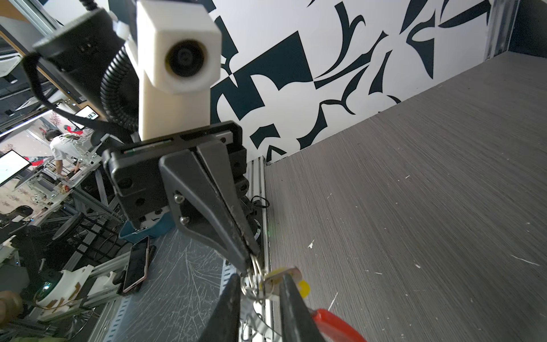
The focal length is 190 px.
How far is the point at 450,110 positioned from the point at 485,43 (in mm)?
270

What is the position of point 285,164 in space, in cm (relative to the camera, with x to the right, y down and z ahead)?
(8.0, -2.5, 64.2)

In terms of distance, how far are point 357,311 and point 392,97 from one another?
606 millimetres

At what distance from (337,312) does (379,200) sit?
220 mm

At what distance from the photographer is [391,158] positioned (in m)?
0.454

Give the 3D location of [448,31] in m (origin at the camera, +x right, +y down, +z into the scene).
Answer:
(0.512, -0.359, 0.522)

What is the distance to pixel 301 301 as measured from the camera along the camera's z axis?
74mm

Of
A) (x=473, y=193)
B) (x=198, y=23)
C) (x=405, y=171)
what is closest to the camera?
(x=198, y=23)

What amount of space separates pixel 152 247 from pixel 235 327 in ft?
2.395

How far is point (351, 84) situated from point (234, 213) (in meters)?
0.638

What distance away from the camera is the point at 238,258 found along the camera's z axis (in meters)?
0.104

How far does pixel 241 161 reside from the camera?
0.170m

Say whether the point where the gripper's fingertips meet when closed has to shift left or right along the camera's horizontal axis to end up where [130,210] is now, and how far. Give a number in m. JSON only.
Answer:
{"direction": "left", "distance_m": 0.092}

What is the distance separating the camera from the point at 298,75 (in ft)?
1.902

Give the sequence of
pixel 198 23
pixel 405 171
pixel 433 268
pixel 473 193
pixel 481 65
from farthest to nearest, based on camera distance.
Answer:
pixel 481 65
pixel 405 171
pixel 473 193
pixel 433 268
pixel 198 23

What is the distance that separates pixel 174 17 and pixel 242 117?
0.581 m

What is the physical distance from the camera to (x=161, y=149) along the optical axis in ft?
0.424

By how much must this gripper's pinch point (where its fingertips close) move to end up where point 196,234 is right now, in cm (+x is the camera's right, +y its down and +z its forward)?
(-4.4, -1.0, 4.1)

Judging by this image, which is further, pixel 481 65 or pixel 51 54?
pixel 481 65

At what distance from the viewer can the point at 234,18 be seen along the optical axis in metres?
0.492

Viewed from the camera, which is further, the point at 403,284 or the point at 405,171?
the point at 405,171

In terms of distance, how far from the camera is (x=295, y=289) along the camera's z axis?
79 mm

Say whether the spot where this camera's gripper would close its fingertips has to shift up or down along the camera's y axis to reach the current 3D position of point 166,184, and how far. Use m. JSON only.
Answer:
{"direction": "up", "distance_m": 0.043}

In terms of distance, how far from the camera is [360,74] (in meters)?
0.584

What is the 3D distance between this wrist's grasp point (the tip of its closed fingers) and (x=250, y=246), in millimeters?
18

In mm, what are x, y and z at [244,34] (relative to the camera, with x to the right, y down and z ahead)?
(-43, -347, 514)

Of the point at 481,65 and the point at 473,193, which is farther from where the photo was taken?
the point at 481,65
